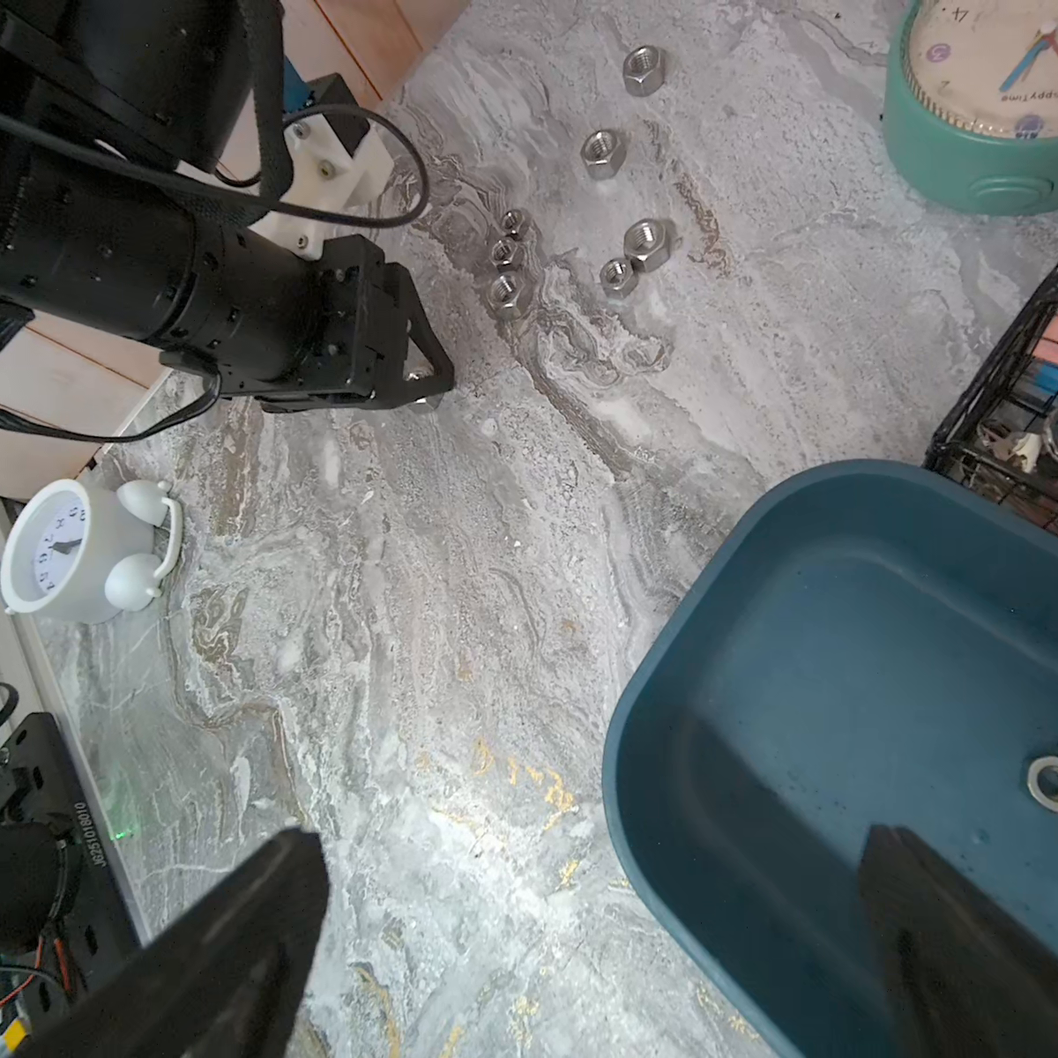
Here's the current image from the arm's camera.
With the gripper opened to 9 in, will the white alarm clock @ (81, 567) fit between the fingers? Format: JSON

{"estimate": true}

